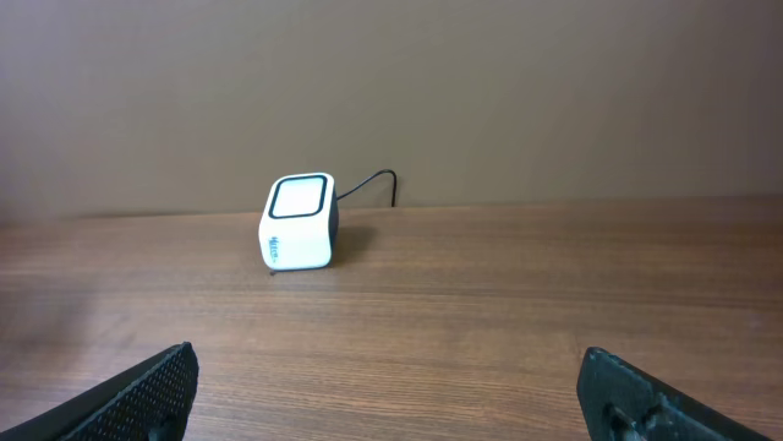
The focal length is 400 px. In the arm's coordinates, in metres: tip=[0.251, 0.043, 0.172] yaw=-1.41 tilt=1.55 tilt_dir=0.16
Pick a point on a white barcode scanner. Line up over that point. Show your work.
White barcode scanner: at (300, 219)
Spot straight below the gripper: below the image
Error right in the image ≈ -0.123 m
Error up in the image ≈ 0.371 m
Image right, in the arm's axes = (cos(yaw), sin(yaw)) = (cos(-1.41), sin(-1.41)) = (0.160, -0.987)
Image up, in the arm's axes = (-sin(yaw), cos(yaw)) = (0.987, 0.160)
Move = error right × image right + error up × image up = -0.123 × (0.160, -0.987) + 0.371 × (0.987, 0.160) = (0.346, 0.181) m
Target = tip + move = (0.251, 0.043) + (0.346, 0.181) = (0.597, 0.224) m
Length of the move = √(0.346² + 0.181²) = 0.390 m
Lined up already (within 0.02 m)? 0.390 ≥ 0.02, so no
